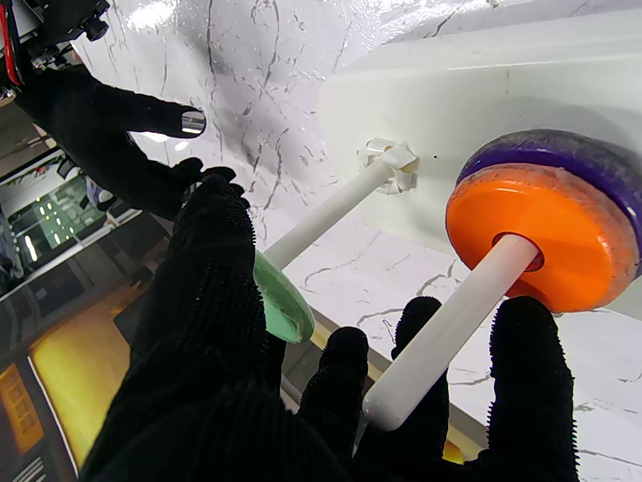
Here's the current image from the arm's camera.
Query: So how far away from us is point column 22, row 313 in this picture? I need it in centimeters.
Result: 103.5 centimeters
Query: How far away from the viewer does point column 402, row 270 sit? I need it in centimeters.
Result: 27.9 centimeters
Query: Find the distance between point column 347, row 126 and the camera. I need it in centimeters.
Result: 16.7 centimeters
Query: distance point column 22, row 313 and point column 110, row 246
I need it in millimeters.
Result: 311 millimeters
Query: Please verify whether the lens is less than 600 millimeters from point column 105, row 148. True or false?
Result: true
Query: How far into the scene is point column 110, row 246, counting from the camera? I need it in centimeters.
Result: 120.1 centimeters
